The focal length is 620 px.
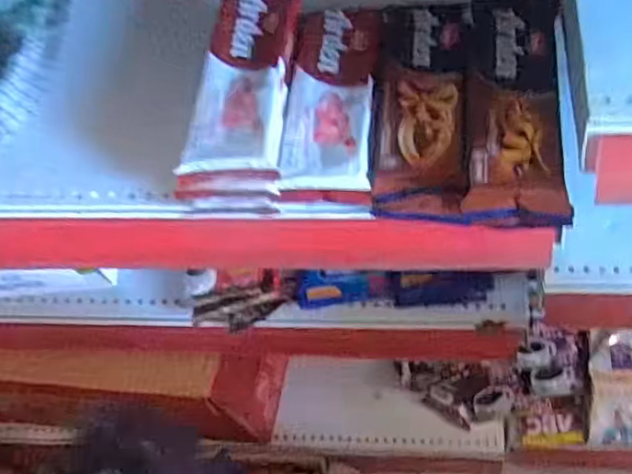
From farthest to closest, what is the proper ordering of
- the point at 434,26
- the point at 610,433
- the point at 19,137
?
1. the point at 610,433
2. the point at 19,137
3. the point at 434,26

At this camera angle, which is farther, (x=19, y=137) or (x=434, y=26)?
(x=19, y=137)

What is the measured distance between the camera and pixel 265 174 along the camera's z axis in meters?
0.408

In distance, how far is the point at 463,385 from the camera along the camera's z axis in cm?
83.8

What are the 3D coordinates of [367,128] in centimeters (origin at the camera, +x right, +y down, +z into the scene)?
(3.6, -7.3, 41.5)

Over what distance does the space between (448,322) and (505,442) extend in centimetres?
31.6

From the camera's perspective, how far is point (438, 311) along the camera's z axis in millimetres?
602

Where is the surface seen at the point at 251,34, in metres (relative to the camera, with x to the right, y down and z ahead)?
(-0.044, -0.147, 0.466)

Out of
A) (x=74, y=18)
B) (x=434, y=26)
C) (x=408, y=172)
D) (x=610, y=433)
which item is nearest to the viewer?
(x=408, y=172)

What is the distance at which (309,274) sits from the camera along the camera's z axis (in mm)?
604

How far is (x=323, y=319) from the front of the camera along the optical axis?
61.3 cm

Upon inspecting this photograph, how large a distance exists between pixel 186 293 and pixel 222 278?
3.6 cm

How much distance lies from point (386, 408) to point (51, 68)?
0.586 metres

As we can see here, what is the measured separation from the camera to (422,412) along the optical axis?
859 millimetres

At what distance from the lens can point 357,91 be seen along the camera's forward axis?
437 mm

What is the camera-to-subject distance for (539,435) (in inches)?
31.25

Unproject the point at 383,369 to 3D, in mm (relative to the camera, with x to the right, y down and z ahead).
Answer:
(98, 188, 881)

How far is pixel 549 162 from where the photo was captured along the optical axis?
1.164 feet

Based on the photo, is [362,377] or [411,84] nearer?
[411,84]

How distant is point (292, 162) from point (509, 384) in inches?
21.37

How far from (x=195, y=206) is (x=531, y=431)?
0.589 metres

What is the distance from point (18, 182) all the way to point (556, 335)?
0.642m
